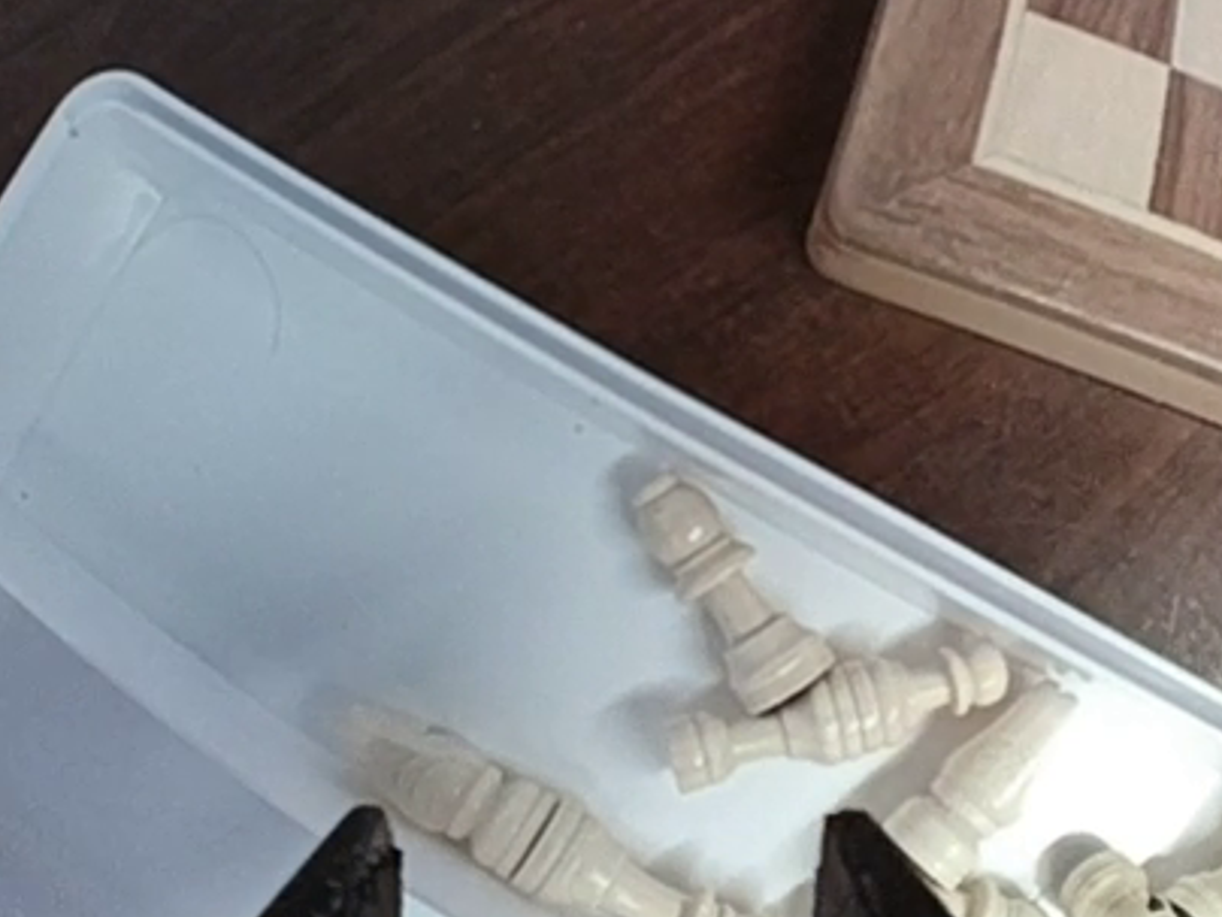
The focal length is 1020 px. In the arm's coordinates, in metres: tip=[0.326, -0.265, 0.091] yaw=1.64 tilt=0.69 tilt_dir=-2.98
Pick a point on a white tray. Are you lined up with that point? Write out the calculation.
White tray: at (225, 467)
Spot straight below the gripper: (640, 752)
Gap right in the image ≈ -0.078 m
Gap up in the image ≈ 0.048 m
Image right, in the arm's axes = (cos(yaw), sin(yaw)) = (cos(1.64), sin(1.64)) = (-0.069, 0.998)
Image up, in the arm's axes = (-sin(yaw), cos(yaw)) = (-0.998, -0.069)
Move = gap right × image right + gap up × image up = -0.078 × (-0.069, 0.998) + 0.048 × (-0.998, -0.069) = (-0.043, -0.081) m
Goal = tip + move = (0.326, -0.265) + (-0.043, -0.081) = (0.283, -0.346) m
Length of the move = √((-0.043)² + (-0.081)²) = 0.092 m
Lined up (within 0.02 m)? 0.092 ≥ 0.02, so no
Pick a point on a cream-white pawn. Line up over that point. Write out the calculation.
Cream-white pawn: at (775, 658)
Spot straight below the gripper: (640, 752)
Gap right in the image ≈ 0.022 m
Gap up in the image ≈ 0.018 m
Image right, in the arm's axes = (cos(yaw), sin(yaw)) = (cos(1.64), sin(1.64)) = (-0.069, 0.998)
Image up, in the arm's axes = (-sin(yaw), cos(yaw)) = (-0.998, -0.069)
Move = gap right × image right + gap up × image up = 0.022 × (-0.069, 0.998) + 0.018 × (-0.998, -0.069) = (-0.019, 0.021) m
Goal = tip + move = (0.326, -0.265) + (-0.019, 0.021) = (0.307, -0.244) m
Length of the move = √((-0.019)² + 0.021²) = 0.028 m
Lined up before moving (within 0.02 m)? 0.028 ≥ 0.02, so no
